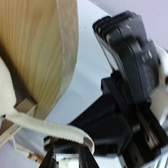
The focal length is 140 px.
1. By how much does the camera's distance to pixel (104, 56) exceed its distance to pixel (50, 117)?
11.2 centimeters
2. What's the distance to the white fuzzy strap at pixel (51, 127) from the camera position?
8.3 centimeters
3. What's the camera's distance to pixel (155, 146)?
9.1 centimeters
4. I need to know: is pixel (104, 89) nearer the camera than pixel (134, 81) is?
no
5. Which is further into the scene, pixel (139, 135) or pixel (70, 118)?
pixel (70, 118)
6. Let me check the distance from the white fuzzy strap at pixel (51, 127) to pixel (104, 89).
7.3 centimeters
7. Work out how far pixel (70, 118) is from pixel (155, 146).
14.4 centimeters
